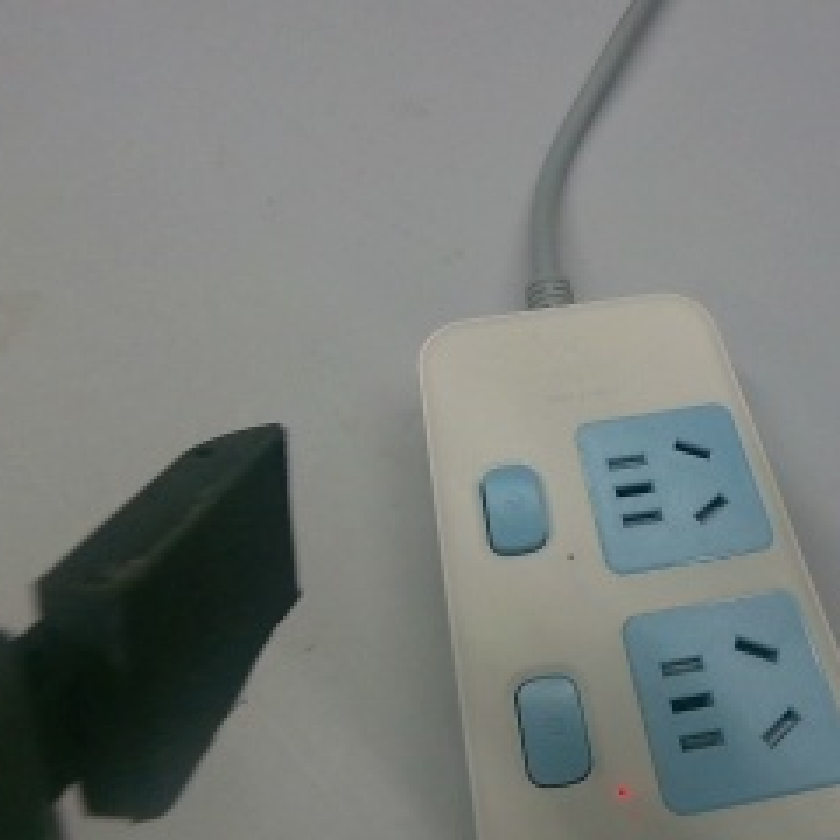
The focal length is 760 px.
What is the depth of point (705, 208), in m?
0.239
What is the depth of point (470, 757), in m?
0.131
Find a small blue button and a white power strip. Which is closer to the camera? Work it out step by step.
Small blue button: pixel (512, 498), depth ≈ 15.4 cm
White power strip: pixel (663, 712), depth ≈ 13.4 cm
Depths: 13.4 < 15.4
Closer to the camera: white power strip
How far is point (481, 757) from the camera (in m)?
0.131
